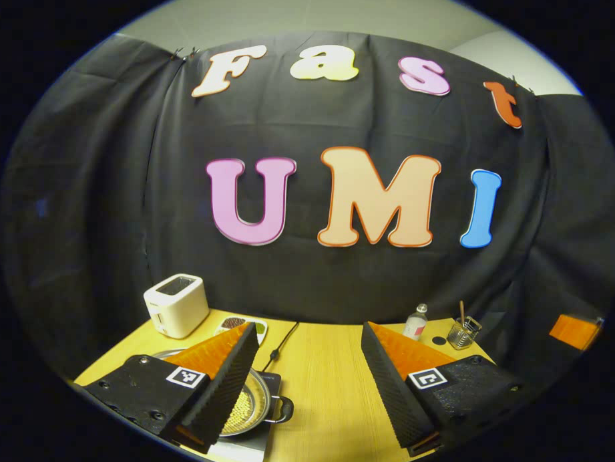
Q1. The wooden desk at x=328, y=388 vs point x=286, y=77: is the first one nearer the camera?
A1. Yes

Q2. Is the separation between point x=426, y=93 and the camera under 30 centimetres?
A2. No

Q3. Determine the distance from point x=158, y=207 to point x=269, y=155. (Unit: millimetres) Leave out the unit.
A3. 494

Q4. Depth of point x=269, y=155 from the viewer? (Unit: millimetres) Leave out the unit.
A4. 590

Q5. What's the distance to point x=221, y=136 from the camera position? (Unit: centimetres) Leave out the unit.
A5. 61.2

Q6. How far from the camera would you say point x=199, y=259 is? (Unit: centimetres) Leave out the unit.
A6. 70.0

